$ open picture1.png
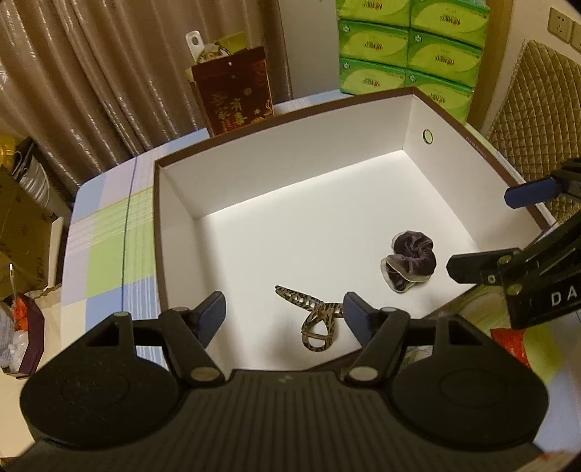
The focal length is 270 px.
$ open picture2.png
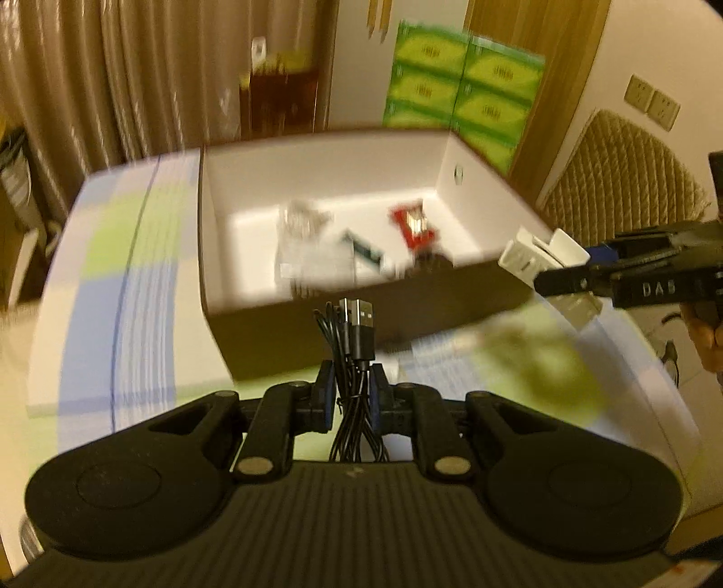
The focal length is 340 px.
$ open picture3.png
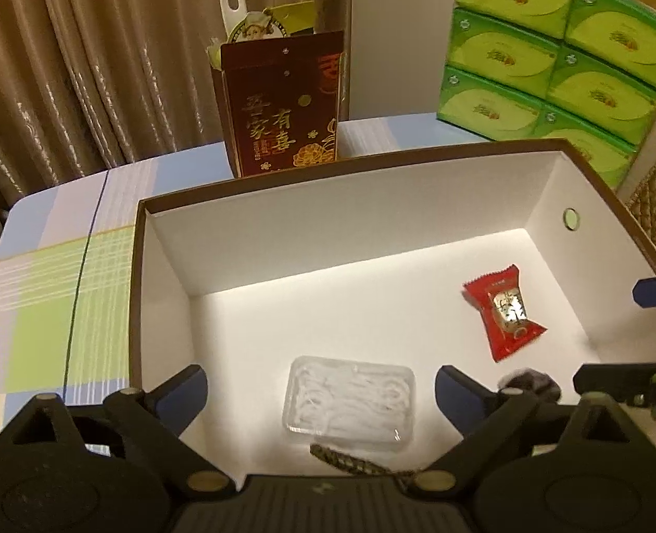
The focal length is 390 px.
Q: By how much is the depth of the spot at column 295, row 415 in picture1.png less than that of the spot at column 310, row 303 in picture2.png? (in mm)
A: 167 millimeters.
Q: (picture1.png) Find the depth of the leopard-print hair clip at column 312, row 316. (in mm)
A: Approximately 261 millimeters.
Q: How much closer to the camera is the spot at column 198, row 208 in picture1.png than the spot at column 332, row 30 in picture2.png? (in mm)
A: 710 millimeters.
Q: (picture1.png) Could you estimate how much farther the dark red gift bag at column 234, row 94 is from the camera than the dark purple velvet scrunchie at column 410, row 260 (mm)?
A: Approximately 68 millimeters.
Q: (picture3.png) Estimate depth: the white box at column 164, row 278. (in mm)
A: Approximately 239 millimeters.
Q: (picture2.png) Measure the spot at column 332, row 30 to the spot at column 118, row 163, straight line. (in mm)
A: Approximately 964 millimeters.
